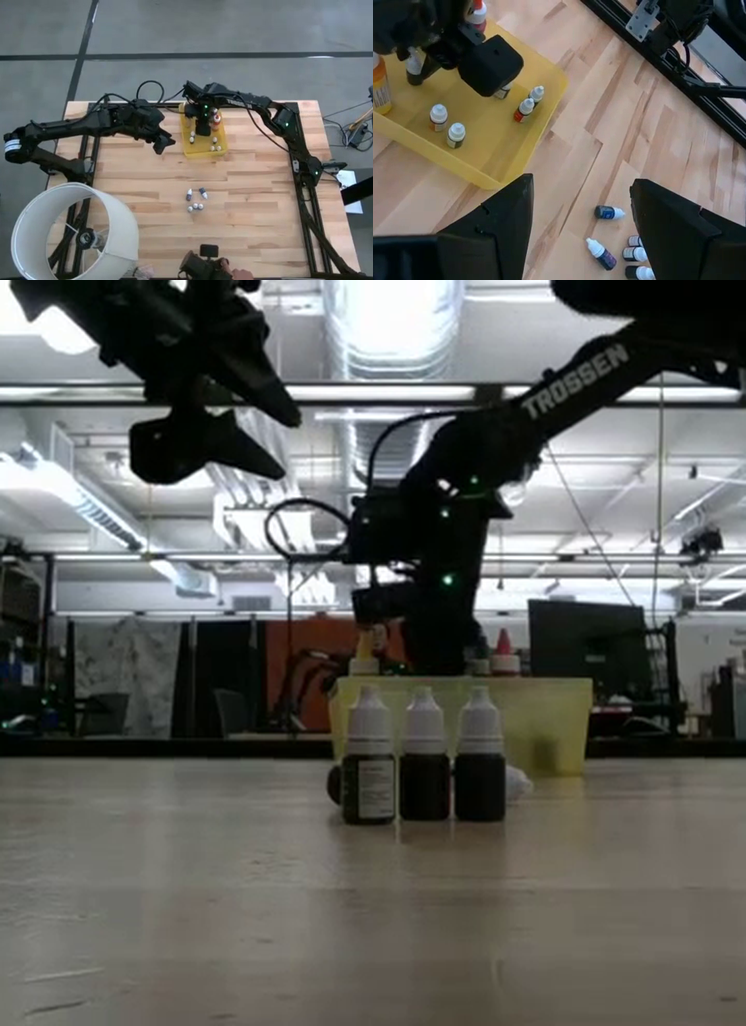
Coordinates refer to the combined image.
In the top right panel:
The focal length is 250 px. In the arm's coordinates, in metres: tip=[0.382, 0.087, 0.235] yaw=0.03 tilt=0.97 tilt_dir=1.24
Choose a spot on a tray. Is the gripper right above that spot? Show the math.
Tray: at (509, 148)
Where the gripper would land: (481, 249)
Gap right in the image ≈ 0.016 m
Gap up in the image ≈ 0.129 m
Image right, in the arm's axes = (cos(yaw), sin(yaw)) = (cos(0.03), sin(0.03)) = (1.000, 0.030)
Image up, in the arm's axes = (-sin(yaw), cos(yaw)) = (-0.030, 1.000)
Move = gap right × image right + gap up × image up = 0.016 × (1.000, 0.030) + 0.129 × (-0.030, 1.000) = (0.012, 0.129) m
New position = tip + move = (0.382, 0.087) + (0.012, 0.129) = (0.394, 0.216) m
Distance to move = √(0.012² + 0.129²) = 0.130 m
Lined up (within 0.02 m)? 0.130 ≥ 0.02, so no
